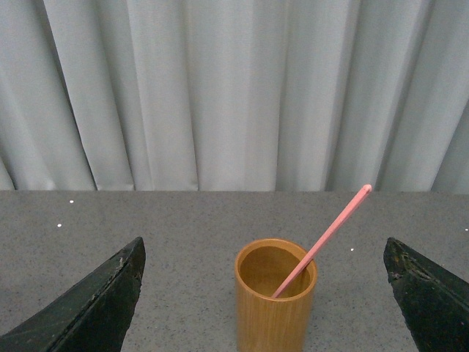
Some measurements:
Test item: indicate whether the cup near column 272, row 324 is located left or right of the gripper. right
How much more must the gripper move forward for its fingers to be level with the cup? ~9.0 cm
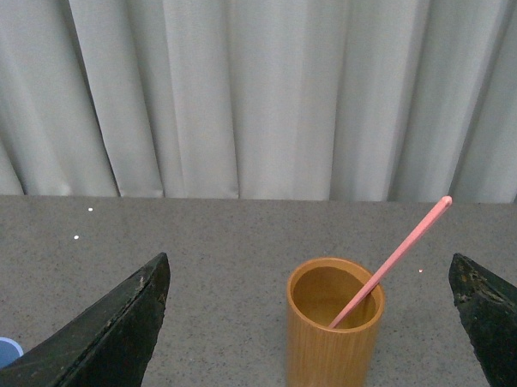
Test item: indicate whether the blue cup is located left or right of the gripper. left
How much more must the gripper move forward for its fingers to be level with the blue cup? ~10.5 cm
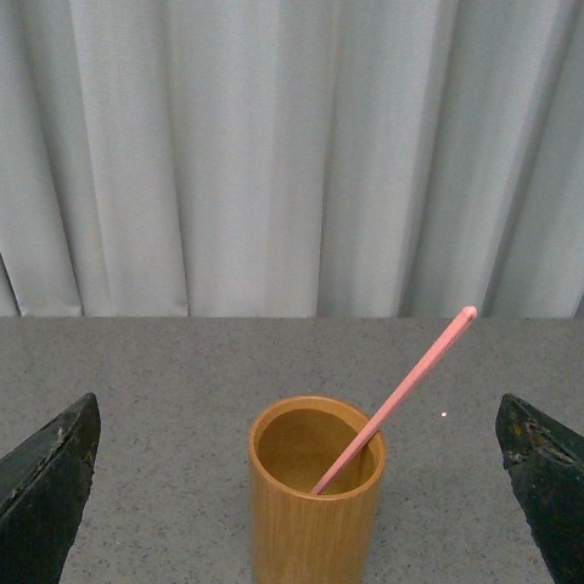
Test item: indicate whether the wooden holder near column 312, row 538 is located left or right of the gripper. right
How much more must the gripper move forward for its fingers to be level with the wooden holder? ~9.0 cm
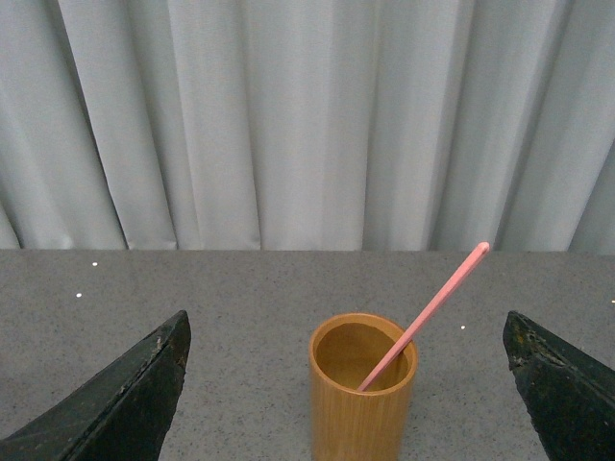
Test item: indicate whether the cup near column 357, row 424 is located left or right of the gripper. right
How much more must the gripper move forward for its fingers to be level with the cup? ~8.9 cm
